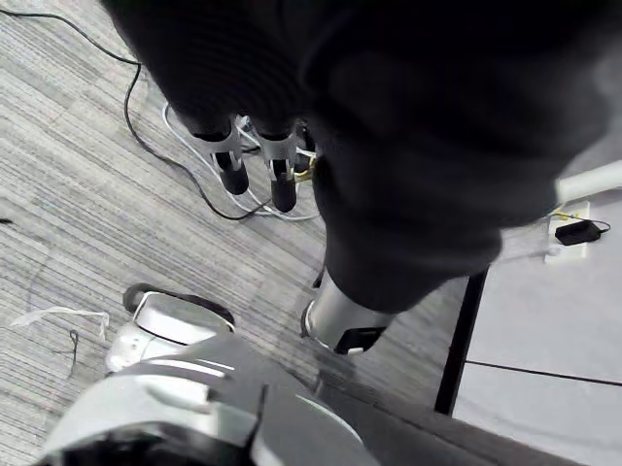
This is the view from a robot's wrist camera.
Work out how far pixel (238,387) is from the camera's viewpoint. Tell me briefly.
Looking through the camera, pixel (238,387) is about 13.4 cm away.
I'd like to know which is nearer the camera: the floor at (67,213) or pixel (241,386). Answer in a sentence.
The floor at (67,213) and pixel (241,386) differ in depth, and the closer of them is pixel (241,386).
How far does pixel (108,181) lie from the point of view of this shot? Tell me briefly.
The depth at pixel (108,181) is 59.8 cm.
Could you estimate how far pixel (92,349) is from the camera? Tell me briefly.
Looking through the camera, pixel (92,349) is about 51.3 cm away.
